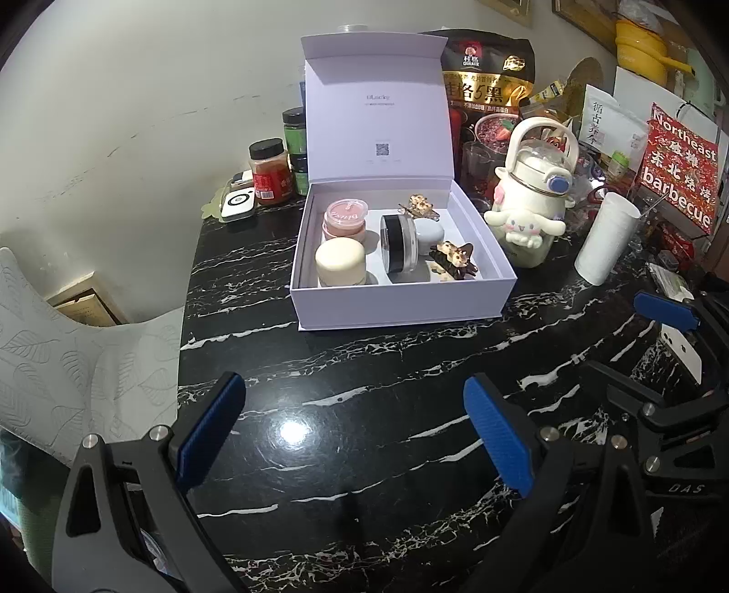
How much distance separates the camera from the spot at pixel [255, 491]? In centimetres, please. Reply in plain English.
Answer:
The depth is 17.7 cm.
Tell me the distance between the spot at pixel [285, 66] and the spot at pixel [255, 491]. In centimetres, please. Reply in plain English.
Answer:
Straight line: 64.5 cm.
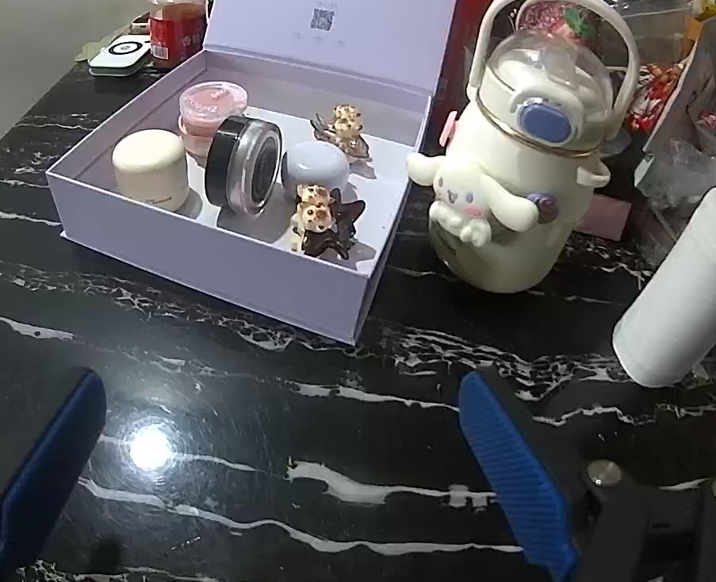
How much distance separates the camera from the spot at pixel [52, 464]? In centimetres, please. Reply in plain English.
Answer:
The depth is 7.6 cm.
Tell me the distance between the spot at pixel [595, 169] and the spot at pixel [435, 330]. In centimetres, please. Reply in plain English.
Answer:
Straight line: 13.9 cm.
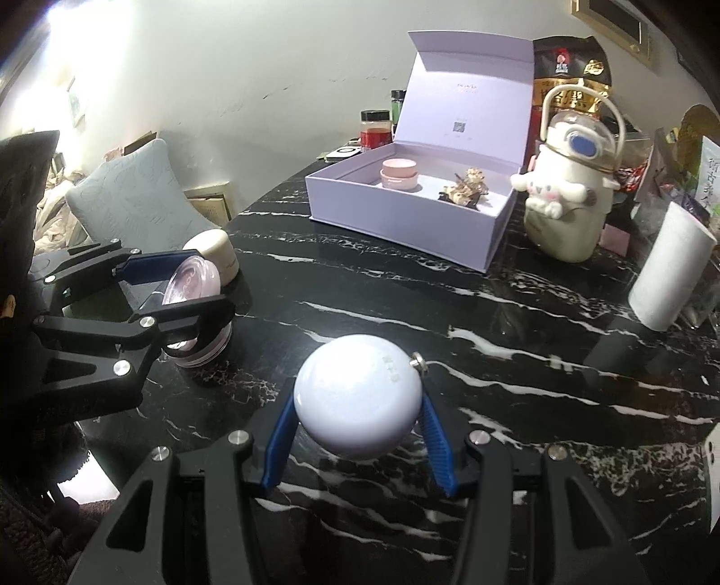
How much distance separates the camera from the spot at pixel [519, 277]? In centimetres, please. Reply in plain English.
Answer:
The depth is 23.5 cm.
Tell me the distance between the spot at pixel [155, 345] and the spot at pixel [356, 292]. In centimetres, please. Reply in plain English.
Answer:
Straight line: 16.9 cm.
